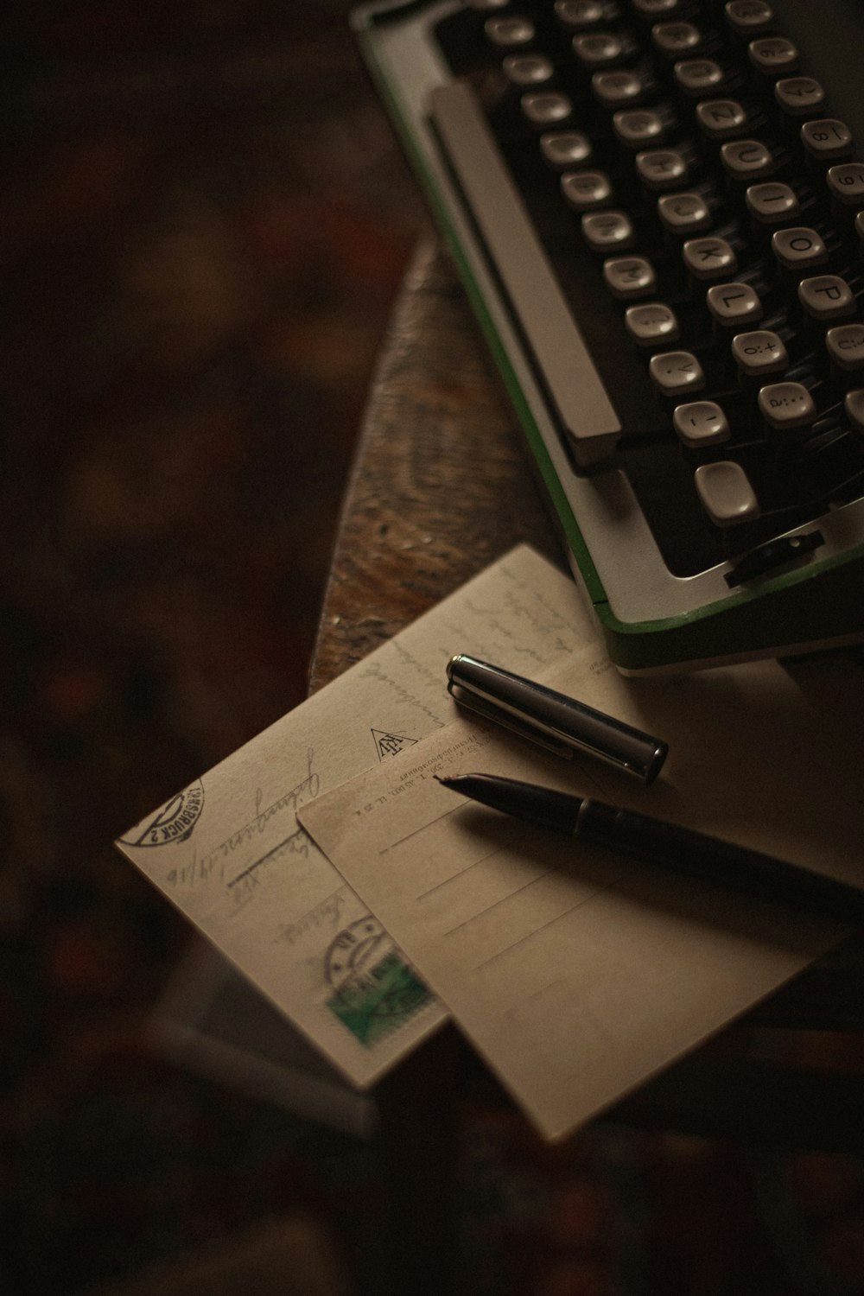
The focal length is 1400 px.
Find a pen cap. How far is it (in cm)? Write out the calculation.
Pixel: (553, 718)
Endpoints: (447, 671), (662, 765)
Size in the image = sqrt((662 - 447)^2 + (765 - 671)^2) = 235 px
Actual size ≈ 6.5 cm
Distance from the camera = focal length * actual size / size in the image = 1400 * 6.5 / 235 = 38.7 cm
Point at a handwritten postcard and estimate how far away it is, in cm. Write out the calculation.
Pixel: (311, 756)
Endpoints: (249, 977), (521, 546)
Size in the image = sqrt((521 - 249)^2 + (977 - 546)^2) = 510 px
Actual size ≈ 14.3 cm
Distance from the camera = focal length * actual size / size in the image = 1400 * 14.3 / 510 = 39.3 cm
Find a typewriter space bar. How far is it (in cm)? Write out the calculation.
Pixel: (526, 274)
Endpoints: (443, 87), (604, 458)
Size in the image = sqrt((604 - 443)^2 + (458 - 87)^2) = 404 px
Actual size ≈ 12.7 cm
Distance from the camera = focal length * actual size / size in the image = 1400 * 12.7 / 404 = 44.0 cm
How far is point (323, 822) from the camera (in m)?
0.390
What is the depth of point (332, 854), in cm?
38.6
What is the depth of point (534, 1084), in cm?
35.1
